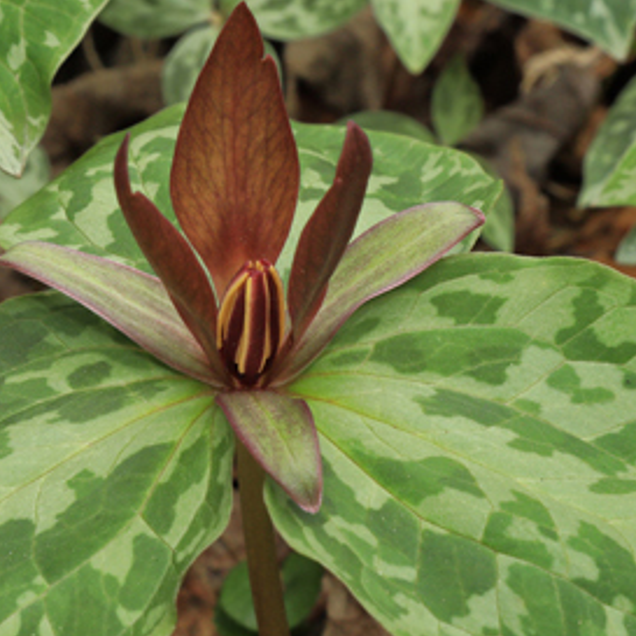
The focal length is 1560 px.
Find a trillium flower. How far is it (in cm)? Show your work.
Pixel: (243, 252)
Endpoints: (234, 10), (304, 509)
Size in pixels = √((304 − 234)² + (509 − 10)²) = 504 px
Actual size ≈ 7.6 cm
Distance from the camera = focal length × actual size / size in pixels = 1560 × 7.6 / 504 = 23.5 cm
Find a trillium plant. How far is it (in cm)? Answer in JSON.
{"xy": [327, 434], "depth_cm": 23.8}
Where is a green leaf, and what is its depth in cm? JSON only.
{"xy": [571, 492], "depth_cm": 22.7}
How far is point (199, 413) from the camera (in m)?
0.241
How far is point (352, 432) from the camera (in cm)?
23.8
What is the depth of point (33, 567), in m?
0.225
